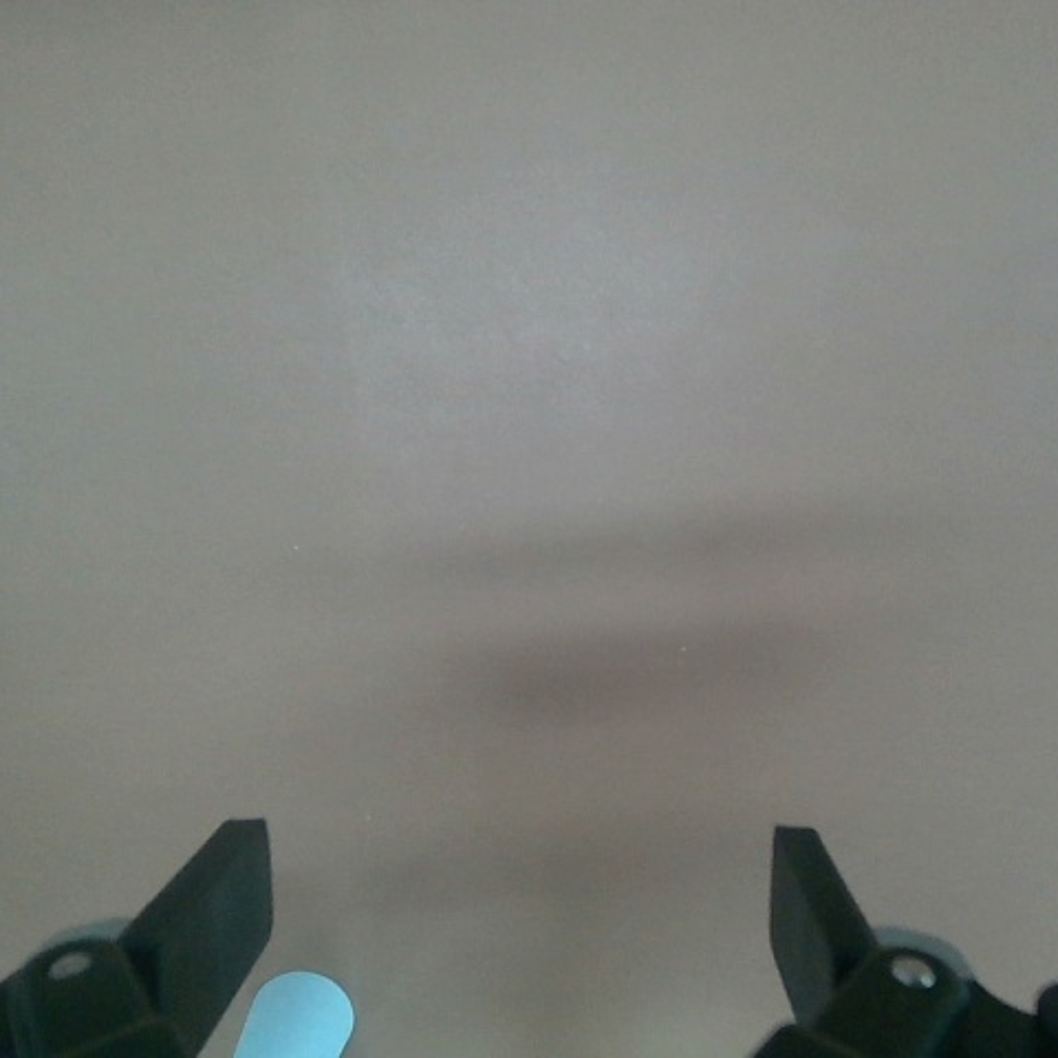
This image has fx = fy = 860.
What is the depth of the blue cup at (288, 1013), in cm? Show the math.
Real size ≈ 7.3 cm
Endpoints: (247, 1013), (353, 1013)
Size in pixels = 353 - 247 = 106 px
Depth = focal length · real size / size in pixels = 860 · 7.3 / 106 = 59.2 cm
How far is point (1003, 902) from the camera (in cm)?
62.0
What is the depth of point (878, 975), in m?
0.104
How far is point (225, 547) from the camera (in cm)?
57.7
